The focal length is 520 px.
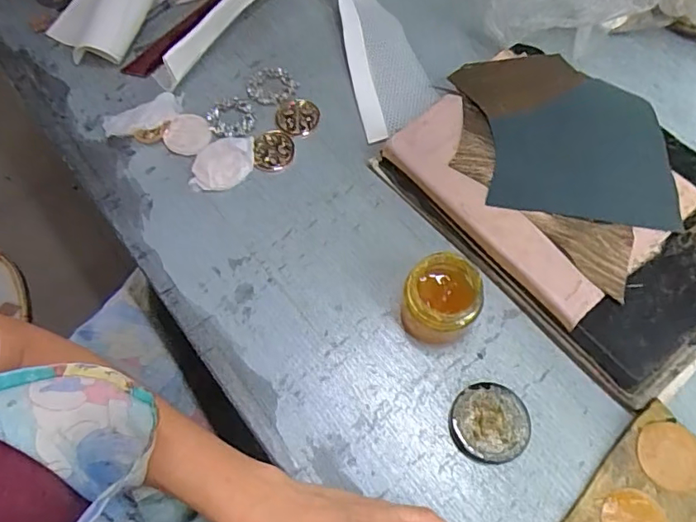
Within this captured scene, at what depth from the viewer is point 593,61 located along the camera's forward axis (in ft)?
1.760

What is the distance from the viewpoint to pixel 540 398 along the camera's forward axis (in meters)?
0.406

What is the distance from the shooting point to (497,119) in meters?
0.461

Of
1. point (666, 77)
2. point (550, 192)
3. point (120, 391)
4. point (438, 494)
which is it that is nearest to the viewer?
point (120, 391)

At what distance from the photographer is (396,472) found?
1.271ft

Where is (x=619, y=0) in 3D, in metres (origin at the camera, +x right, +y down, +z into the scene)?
(0.229, -0.220, 0.438)

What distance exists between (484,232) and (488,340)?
0.089 metres

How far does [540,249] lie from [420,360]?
0.131 m

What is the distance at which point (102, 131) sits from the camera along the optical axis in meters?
0.527

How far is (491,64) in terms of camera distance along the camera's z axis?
496mm

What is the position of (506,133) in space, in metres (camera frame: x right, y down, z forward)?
(0.137, -0.111, 0.449)

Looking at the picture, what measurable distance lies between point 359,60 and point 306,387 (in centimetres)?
33.1

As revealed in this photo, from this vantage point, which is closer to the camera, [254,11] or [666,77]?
[666,77]

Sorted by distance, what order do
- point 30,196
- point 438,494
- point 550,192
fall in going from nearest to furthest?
point 438,494 → point 550,192 → point 30,196

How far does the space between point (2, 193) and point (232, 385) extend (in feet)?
4.296

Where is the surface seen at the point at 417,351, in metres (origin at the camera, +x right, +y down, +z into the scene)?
(0.057, 0.074, 0.425)

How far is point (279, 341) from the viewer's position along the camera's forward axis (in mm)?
434

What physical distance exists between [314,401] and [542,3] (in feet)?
1.319

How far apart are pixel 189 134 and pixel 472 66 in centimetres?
28.5

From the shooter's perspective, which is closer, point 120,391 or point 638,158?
point 120,391

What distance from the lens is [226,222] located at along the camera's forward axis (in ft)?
1.579

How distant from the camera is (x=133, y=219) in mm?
487
